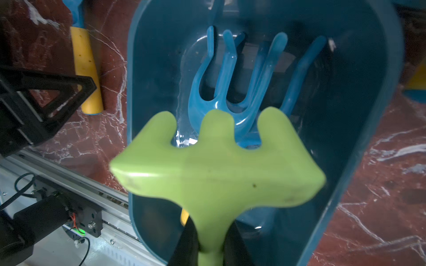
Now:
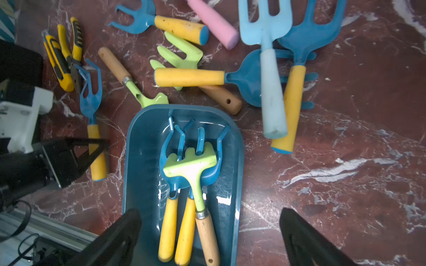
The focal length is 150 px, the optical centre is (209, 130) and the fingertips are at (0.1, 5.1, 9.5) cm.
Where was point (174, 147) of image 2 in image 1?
[210, 83]
